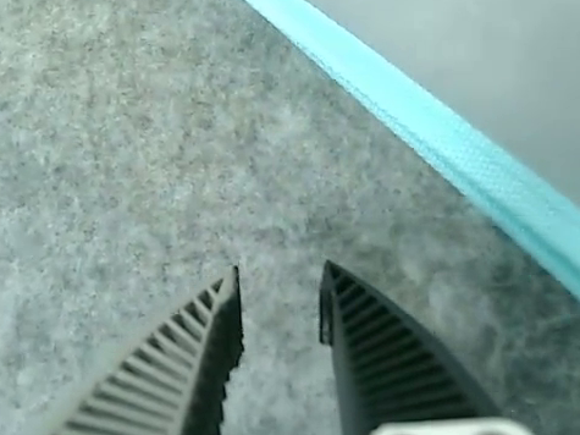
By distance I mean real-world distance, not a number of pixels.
**Question:** Next, the distance between pixel (287, 37) and pixel (403, 0).
**Answer:** 3.4cm

**Question:** Please identify which of pixel (287, 37) and pixel (561, 163) is nearest the camera.
**Answer:** pixel (561, 163)

**Question:** what's the real distance pixel (365, 152) to pixel (561, 163)
**Answer:** 4.9cm

